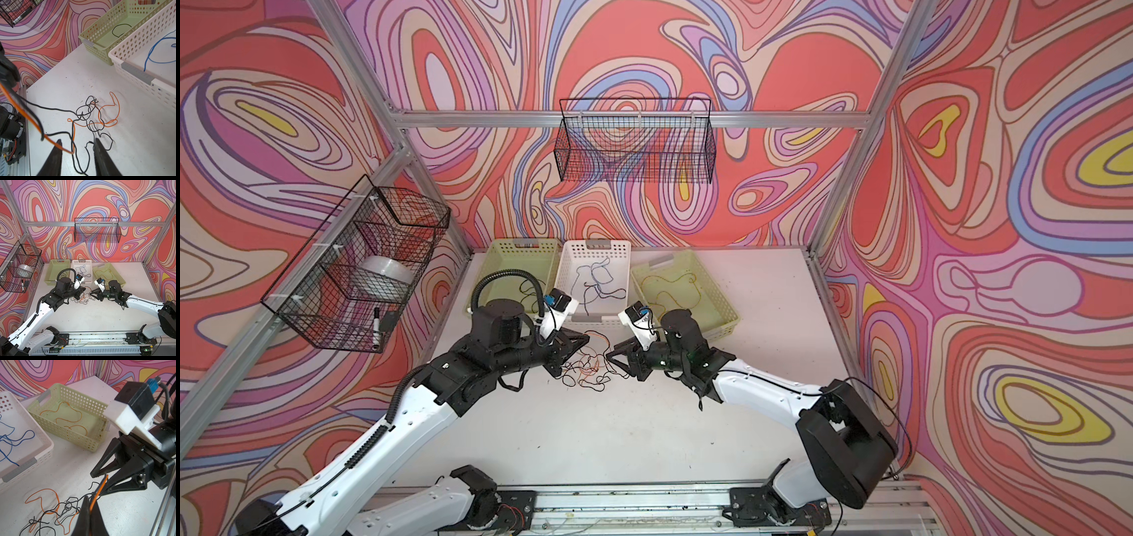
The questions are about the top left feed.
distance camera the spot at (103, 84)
0.352 m

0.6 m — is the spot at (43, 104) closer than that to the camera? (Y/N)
Y

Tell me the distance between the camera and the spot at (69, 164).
0.248 m

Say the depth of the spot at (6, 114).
0.305 m

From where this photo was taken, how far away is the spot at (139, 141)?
0.228 m

